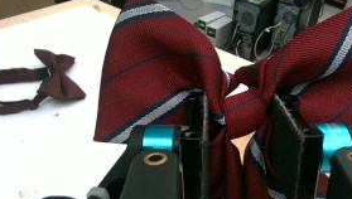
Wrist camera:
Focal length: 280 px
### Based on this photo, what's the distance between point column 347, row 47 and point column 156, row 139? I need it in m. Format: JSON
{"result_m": 0.063}

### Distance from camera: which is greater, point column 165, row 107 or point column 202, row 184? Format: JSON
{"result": "point column 165, row 107"}

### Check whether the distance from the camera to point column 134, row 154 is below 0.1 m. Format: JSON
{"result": true}

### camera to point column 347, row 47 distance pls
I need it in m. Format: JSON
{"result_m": 0.076}

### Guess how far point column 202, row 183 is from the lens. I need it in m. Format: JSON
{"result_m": 0.075}

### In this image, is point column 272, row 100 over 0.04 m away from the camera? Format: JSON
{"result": true}

